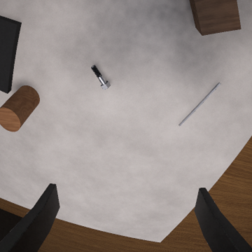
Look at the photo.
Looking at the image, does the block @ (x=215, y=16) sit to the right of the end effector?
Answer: Yes.
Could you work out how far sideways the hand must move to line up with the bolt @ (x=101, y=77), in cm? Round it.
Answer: About 3 cm to the left, I think.
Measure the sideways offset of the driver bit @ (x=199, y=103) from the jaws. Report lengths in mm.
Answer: Best guess: 82 mm to the right.
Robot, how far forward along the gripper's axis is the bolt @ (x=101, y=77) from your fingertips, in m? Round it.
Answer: Roughly 0.13 m.
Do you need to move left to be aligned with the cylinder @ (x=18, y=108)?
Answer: Yes.
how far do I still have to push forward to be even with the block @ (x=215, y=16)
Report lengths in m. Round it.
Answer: 0.06 m along the approach axis.
